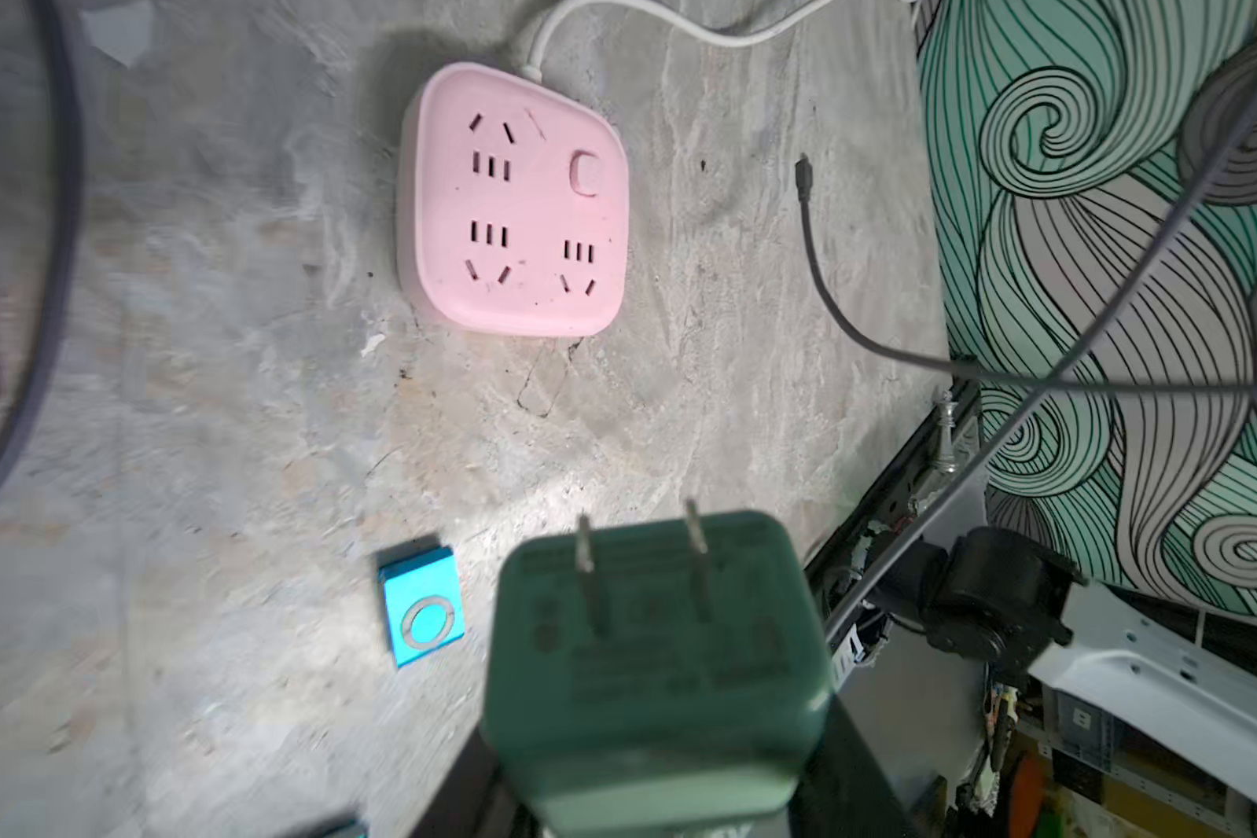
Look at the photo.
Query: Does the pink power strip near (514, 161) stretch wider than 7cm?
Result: Yes.
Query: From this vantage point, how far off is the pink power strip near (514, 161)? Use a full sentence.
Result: The distance from the camera to the pink power strip near (514, 161) is 21.7cm.
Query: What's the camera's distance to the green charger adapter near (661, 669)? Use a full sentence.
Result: In camera coordinates, the green charger adapter near (661, 669) has a depth of 6.4cm.
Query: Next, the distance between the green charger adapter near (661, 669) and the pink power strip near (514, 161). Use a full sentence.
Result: Measured in 3D, the distance from the green charger adapter near (661, 669) to the pink power strip near (514, 161) is 20.1cm.
